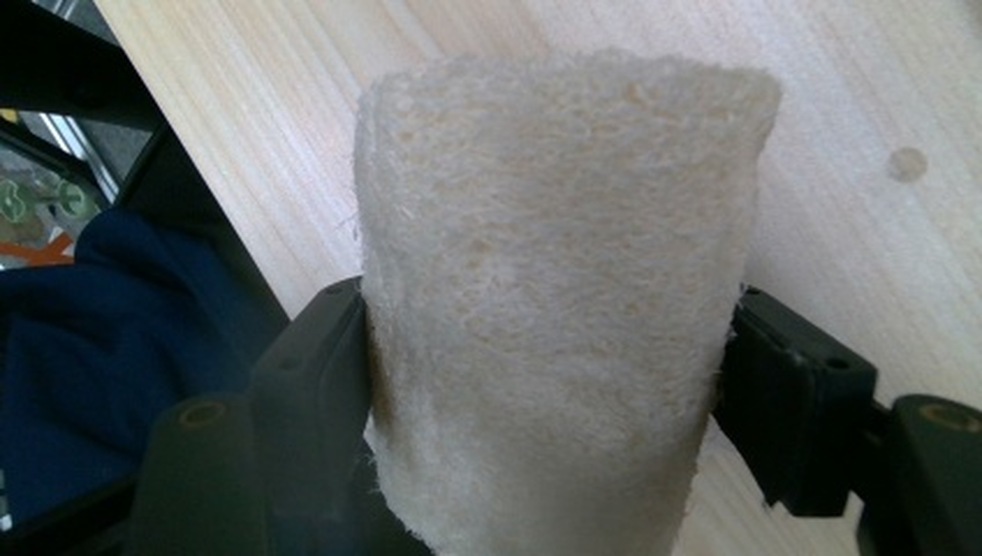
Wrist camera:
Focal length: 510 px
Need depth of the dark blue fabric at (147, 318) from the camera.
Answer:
24.0 centimeters.
